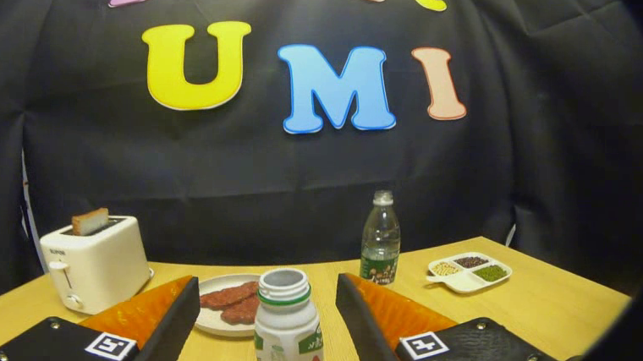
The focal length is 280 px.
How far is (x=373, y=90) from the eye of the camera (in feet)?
2.643

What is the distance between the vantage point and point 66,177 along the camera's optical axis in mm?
530

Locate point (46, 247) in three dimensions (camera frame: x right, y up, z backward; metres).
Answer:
(-0.385, -0.121, -0.239)

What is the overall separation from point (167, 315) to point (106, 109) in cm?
76.4

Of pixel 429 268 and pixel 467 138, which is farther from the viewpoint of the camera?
pixel 467 138

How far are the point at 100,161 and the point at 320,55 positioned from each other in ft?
2.387

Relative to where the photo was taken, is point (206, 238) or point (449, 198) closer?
point (206, 238)

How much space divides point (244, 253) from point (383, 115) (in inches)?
24.24

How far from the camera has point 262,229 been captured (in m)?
0.727

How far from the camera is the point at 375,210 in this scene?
1.285 ft

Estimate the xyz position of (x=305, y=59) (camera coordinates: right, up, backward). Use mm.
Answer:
(-37, 407, -745)

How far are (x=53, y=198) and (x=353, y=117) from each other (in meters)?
0.939

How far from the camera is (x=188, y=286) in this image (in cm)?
12.0

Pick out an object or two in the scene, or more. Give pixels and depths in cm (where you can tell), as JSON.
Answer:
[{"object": "white divided dish", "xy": [469, 271], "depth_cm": 47.6}, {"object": "clear water bottle", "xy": [380, 238]}, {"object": "tabletop", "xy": [537, 303]}, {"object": "white plate", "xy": [217, 326]}]

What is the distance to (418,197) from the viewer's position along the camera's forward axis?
0.861 m

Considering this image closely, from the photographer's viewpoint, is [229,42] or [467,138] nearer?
[229,42]

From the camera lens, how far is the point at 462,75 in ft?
2.865

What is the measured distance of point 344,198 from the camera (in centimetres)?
79.4
